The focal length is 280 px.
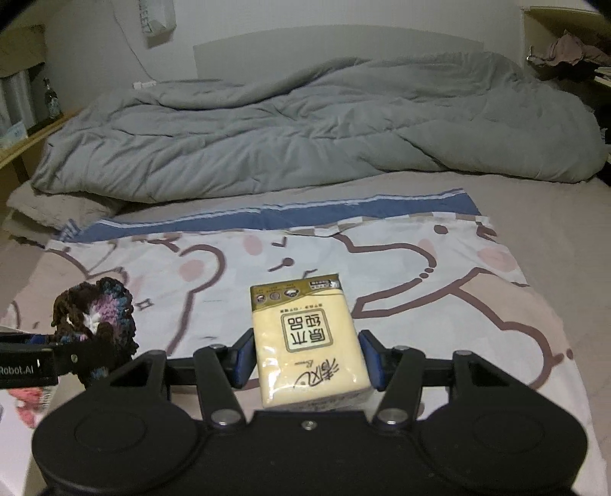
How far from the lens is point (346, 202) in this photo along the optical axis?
52.0cm

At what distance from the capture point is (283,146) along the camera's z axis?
0.59m

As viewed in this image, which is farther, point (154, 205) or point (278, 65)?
point (278, 65)

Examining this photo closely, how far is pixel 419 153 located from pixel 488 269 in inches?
14.06

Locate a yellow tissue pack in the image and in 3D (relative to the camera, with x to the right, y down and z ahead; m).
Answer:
[306,336], at (-0.003, 0.031, 0.120)

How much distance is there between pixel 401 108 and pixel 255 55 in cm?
62.9

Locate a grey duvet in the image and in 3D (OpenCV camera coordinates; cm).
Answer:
[306,130], at (-1.3, -30.8, 60.0)

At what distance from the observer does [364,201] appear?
51.2cm

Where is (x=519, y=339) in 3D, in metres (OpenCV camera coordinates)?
(0.236, 0.085, 0.252)

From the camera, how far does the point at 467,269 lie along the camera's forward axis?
0.34m

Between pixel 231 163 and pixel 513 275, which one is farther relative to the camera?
pixel 231 163

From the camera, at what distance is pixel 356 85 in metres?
0.72

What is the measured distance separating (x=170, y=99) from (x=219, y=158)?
38.9 cm

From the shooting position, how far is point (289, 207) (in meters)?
0.53

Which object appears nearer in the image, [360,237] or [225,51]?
[360,237]

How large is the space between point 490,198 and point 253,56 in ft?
3.03

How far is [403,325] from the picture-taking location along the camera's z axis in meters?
0.30

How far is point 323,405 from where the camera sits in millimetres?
111

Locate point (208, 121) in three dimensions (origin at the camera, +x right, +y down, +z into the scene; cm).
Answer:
(-28.9, -40.2, 68.7)
